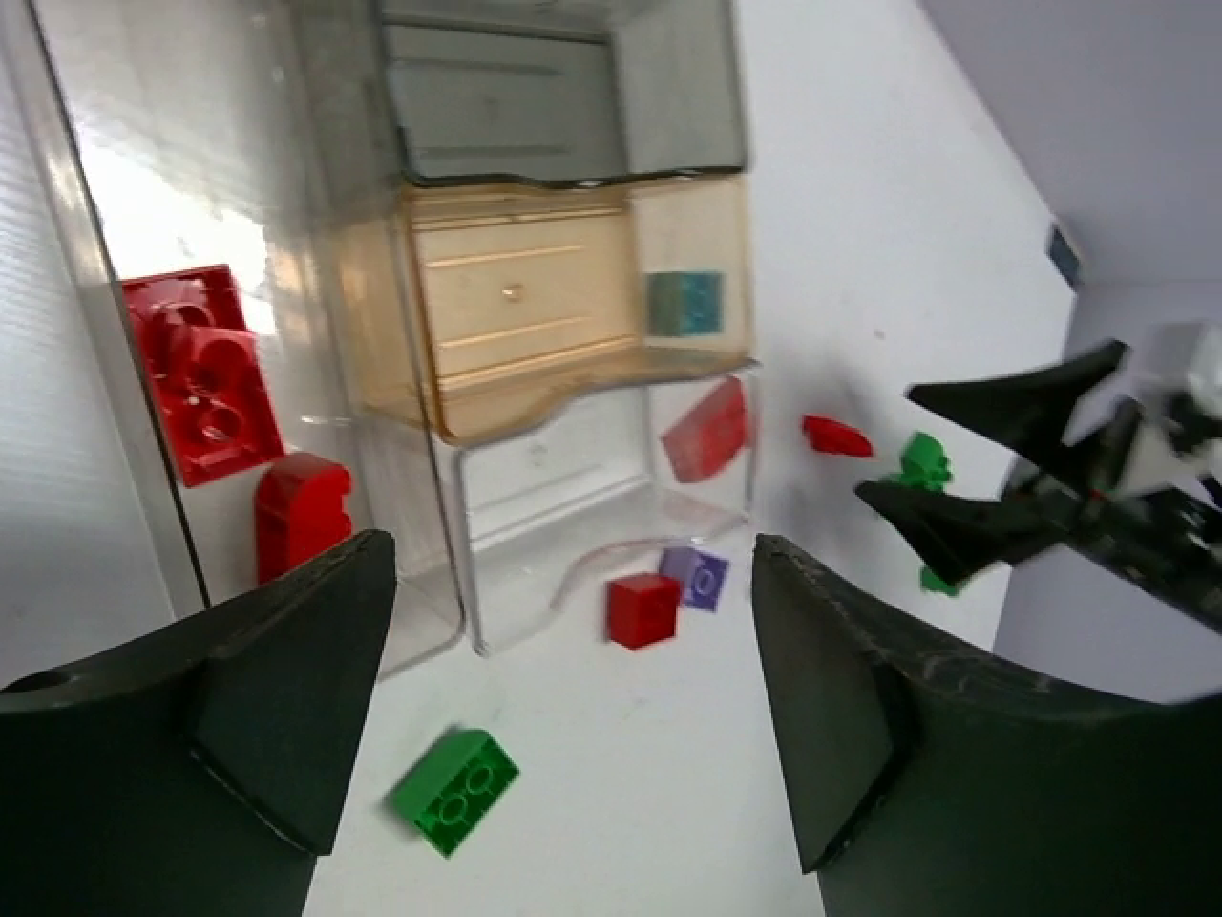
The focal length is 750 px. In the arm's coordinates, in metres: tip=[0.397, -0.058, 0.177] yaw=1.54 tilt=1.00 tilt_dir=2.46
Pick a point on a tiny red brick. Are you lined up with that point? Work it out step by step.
Tiny red brick: pixel (642, 602)
Spot straight below the gripper: (295, 469)
Error right in the picture ≈ 0.173 m
Error up in the picture ≈ -0.088 m
Picture right, in the arm's axes = (cos(yaw), sin(yaw)) = (cos(1.54), sin(1.54)) = (0.031, 1.000)
Picture up, in the arm's axes = (-sin(yaw), cos(yaw)) = (-1.000, 0.031)
Move = error right × picture right + error up × picture up = 0.173 × (0.031, 1.000) + (-0.088) × (-1.000, 0.031) = (0.093, 0.170) m
Target = tip + move = (0.397, -0.058) + (0.093, 0.170) = (0.490, 0.112) m
Length of the move = √(0.093² + 0.170²) = 0.194 m
Lined up (within 0.02 m)? 0.194 ≥ 0.02, so no
